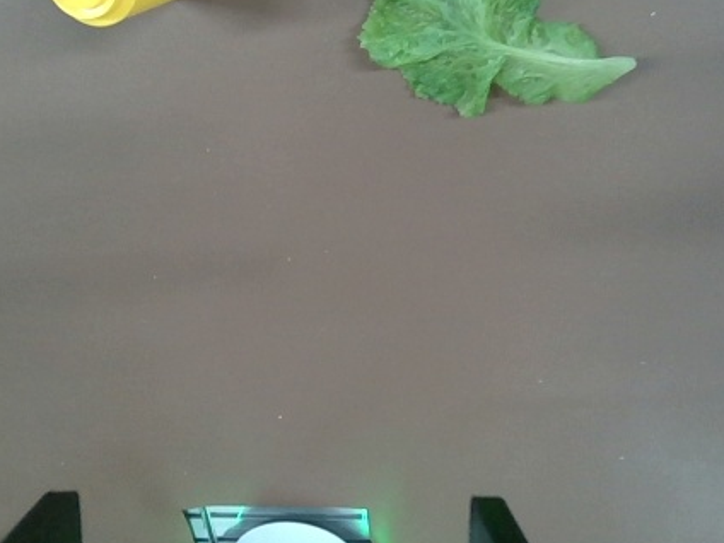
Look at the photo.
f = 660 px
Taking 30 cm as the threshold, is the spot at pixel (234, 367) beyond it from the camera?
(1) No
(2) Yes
2
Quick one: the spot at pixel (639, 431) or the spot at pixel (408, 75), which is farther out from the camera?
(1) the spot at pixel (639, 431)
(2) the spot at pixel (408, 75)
1
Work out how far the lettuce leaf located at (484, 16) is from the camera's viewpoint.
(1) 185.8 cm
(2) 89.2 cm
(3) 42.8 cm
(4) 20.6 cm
3
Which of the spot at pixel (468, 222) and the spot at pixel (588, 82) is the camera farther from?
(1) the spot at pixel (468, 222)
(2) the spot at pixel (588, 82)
1
